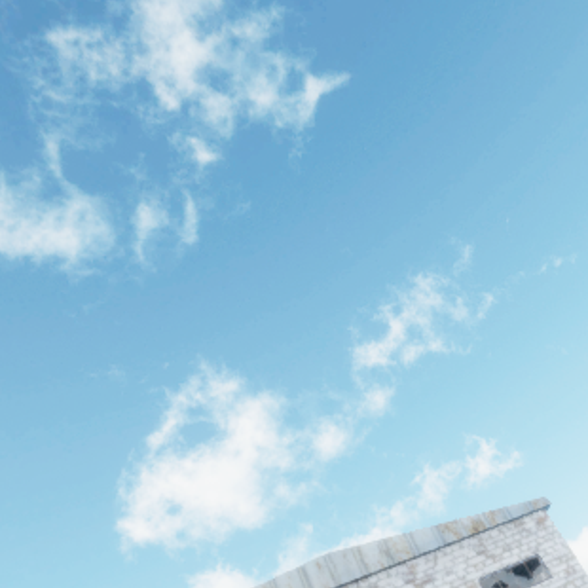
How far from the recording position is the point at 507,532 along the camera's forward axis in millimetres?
22280

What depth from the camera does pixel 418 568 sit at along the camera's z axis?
21.1 metres

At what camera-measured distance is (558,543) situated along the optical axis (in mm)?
21933

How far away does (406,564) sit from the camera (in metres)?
21.3

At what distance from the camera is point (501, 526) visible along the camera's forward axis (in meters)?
22.5

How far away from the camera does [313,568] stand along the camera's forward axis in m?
20.9
